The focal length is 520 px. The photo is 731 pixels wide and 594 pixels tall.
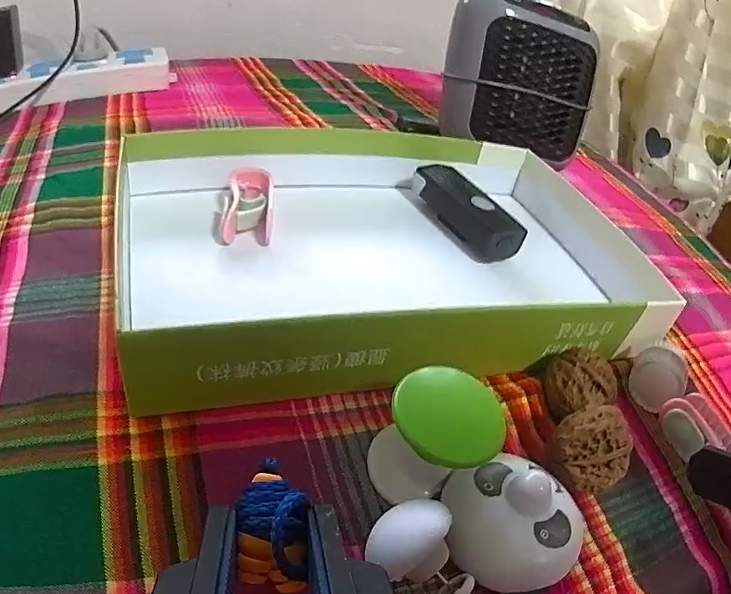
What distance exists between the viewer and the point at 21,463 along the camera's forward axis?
0.121 meters

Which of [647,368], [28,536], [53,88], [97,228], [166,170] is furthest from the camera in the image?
[53,88]

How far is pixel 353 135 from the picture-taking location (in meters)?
0.267

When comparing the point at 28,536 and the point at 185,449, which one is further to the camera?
the point at 185,449

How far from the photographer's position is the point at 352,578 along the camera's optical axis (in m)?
0.082

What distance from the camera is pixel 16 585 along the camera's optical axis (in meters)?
0.094

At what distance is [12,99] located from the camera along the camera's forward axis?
33.3cm

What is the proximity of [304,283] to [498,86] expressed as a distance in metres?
0.221

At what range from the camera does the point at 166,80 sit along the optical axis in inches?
15.41

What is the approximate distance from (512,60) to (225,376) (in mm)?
298

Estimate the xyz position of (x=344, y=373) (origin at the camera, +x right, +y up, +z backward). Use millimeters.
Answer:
(-6, -24, -161)

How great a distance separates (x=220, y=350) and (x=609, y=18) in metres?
0.790

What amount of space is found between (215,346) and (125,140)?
146 mm

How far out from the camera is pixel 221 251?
21.6 cm

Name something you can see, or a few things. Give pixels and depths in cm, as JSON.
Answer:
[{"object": "white panda-shaped toy", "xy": [512, 533], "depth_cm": 12.1}, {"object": "power strip", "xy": [119, 74], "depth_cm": 36.8}, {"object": "green cap", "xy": [449, 414], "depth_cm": 13.5}]

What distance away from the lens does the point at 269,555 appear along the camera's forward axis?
0.100m

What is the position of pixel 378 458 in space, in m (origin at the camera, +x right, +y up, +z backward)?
(0.005, -0.048, -0.150)

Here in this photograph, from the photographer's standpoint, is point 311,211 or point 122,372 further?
point 311,211
